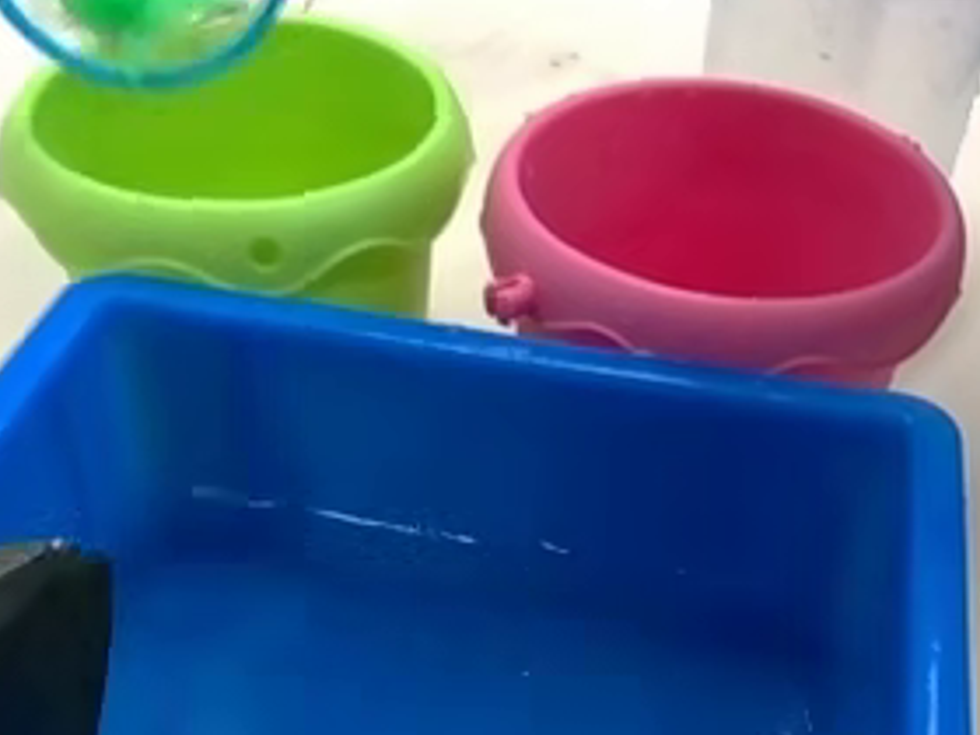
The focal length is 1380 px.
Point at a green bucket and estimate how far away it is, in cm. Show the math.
Location: (204, 208)
Edge pixels: (4, 124), (463, 178)
Size in pixels = √((463 - 4)² + (178 - 124)²) = 462 px
True size ≈ 10.2 cm
Depth = focal length · true size / size in pixels = 1380 · 10.2 / 462 = 30.5 cm
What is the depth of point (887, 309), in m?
0.273
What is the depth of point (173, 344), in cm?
28.1
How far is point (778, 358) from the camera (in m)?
0.268
